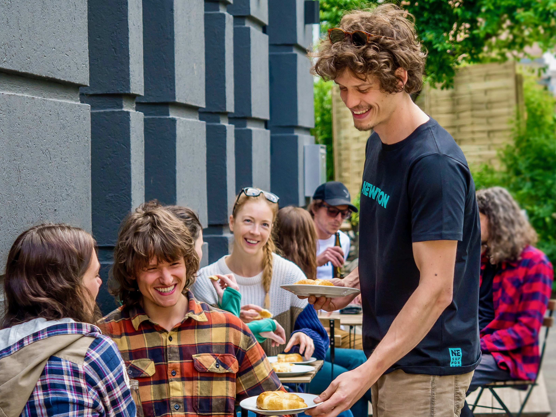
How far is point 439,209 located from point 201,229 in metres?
1.65

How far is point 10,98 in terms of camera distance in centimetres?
245

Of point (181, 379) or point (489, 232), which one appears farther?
point (489, 232)

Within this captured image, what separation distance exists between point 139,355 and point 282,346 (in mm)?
1432

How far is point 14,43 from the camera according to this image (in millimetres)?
2501

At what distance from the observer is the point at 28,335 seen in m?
2.02

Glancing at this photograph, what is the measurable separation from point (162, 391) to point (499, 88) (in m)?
9.92

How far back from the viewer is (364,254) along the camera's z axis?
268 cm

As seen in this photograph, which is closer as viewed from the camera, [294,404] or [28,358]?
[28,358]

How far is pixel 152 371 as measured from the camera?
9.00 feet

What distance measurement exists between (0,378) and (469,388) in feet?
11.7

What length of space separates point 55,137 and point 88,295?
0.80 meters

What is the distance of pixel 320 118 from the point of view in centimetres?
1409

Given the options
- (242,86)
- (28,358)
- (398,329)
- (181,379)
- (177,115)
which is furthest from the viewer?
(242,86)

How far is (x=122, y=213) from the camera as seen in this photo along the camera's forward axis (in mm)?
3744

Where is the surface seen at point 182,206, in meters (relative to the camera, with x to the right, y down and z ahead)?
(-0.50, -0.01, 3.74)

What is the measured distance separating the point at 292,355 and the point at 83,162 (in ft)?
5.04

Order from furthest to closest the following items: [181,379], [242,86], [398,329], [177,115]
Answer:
[242,86] > [177,115] > [181,379] > [398,329]

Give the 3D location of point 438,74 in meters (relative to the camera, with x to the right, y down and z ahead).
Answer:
(1.95, -1.62, 8.66)

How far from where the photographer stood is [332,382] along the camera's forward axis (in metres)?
2.28

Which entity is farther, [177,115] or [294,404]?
[177,115]

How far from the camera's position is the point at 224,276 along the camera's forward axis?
369 centimetres

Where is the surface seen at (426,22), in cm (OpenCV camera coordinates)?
(171, -215, 825)
